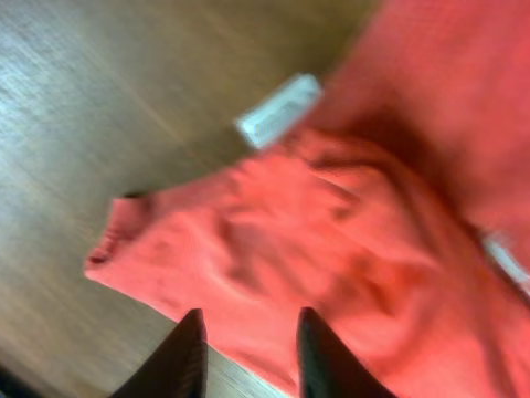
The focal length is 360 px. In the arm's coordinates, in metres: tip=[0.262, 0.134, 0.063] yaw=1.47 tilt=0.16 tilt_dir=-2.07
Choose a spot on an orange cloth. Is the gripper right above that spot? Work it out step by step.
Orange cloth: at (448, 138)
Going straight down, the gripper lands at: (277, 221)
Error right in the image ≈ 0.066 m
Error up in the image ≈ 0.037 m
Image right, in the arm's axes = (cos(yaw), sin(yaw)) = (cos(1.47), sin(1.47)) = (0.101, 0.995)
Image up, in the arm's axes = (-sin(yaw), cos(yaw)) = (-0.995, 0.101)
Move = error right * image right + error up * image up = 0.066 * (0.101, 0.995) + 0.037 * (-0.995, 0.101) = (-0.030, 0.069) m
Target = tip + move = (0.262, 0.134) + (-0.030, 0.069) = (0.232, 0.203) m
Length of the move = sqrt((-0.030)^2 + 0.069^2) = 0.075 m
Lined up (within 0.02 m)? 0.075 >= 0.02, so no
